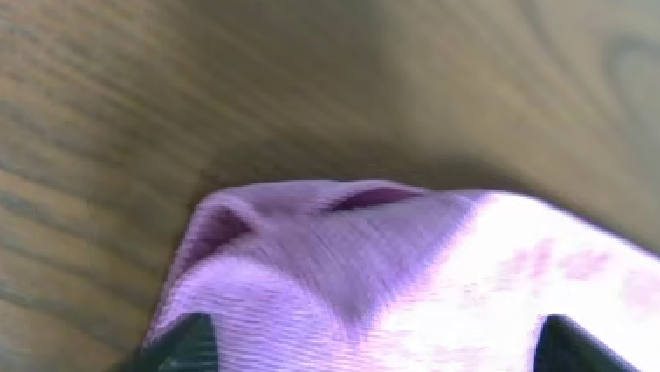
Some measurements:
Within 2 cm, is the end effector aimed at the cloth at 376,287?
no
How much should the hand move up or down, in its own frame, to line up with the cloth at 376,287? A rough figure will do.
4 cm down
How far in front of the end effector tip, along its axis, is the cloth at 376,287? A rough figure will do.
approximately 6 cm
